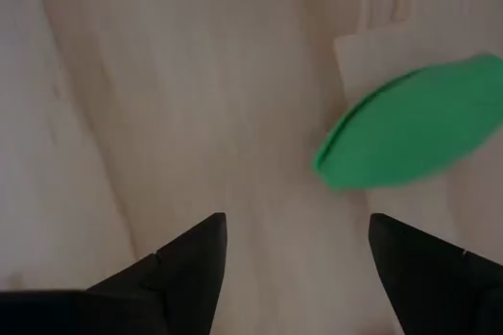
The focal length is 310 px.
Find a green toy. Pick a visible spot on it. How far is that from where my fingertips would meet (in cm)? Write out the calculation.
Where the fingertips would meet: at (299, 230), depth ~ 11.0 cm
Green toy: at (425, 119), depth ~ 14.2 cm
Ahead = object depth - fingertip depth = 14.2 - 11.0 = 3.2 cm
Right of the fingertips ~ 6.1 cm
Down from the fingertips ~ -4.5 cm
Total distance = sqrt(ahead**2 + right**2 + down**2) = sqrt(3.2**2 + 6.1**2 + (-4.5)**2) = 8.2 cm
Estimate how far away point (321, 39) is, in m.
0.17
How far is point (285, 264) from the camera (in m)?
0.19
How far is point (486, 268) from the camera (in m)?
0.07
